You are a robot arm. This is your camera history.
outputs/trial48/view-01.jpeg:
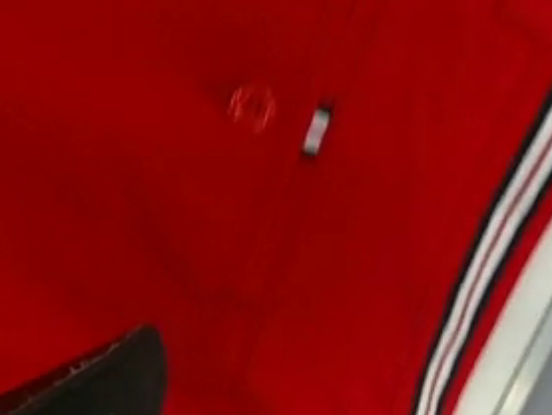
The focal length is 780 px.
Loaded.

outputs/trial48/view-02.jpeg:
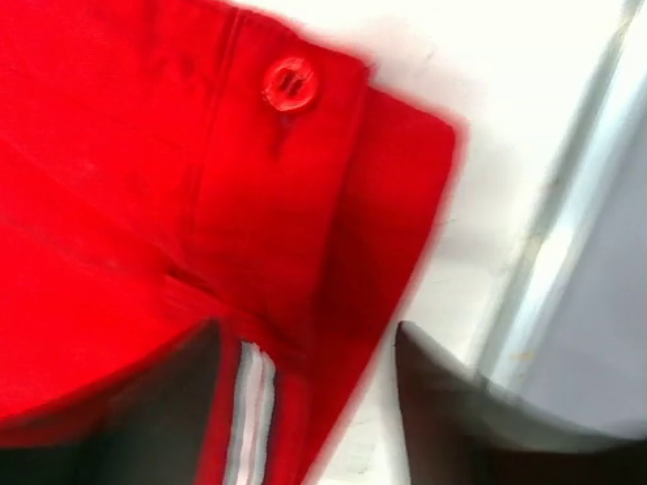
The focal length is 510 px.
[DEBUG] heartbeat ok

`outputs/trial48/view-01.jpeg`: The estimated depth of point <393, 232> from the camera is 282 mm.
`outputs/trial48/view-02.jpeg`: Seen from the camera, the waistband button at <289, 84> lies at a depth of 163 mm.
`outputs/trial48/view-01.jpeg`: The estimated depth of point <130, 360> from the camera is 136 mm.
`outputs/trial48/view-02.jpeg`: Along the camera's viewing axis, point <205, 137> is 172 mm out.
